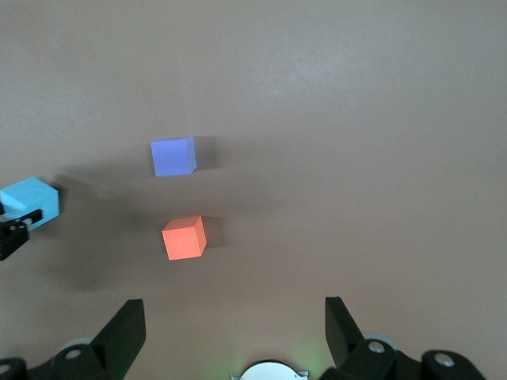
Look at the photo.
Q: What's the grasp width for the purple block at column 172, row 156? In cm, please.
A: 7.2 cm
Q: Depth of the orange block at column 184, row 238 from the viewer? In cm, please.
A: 56.1 cm
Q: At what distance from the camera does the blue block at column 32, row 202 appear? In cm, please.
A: 52.5 cm
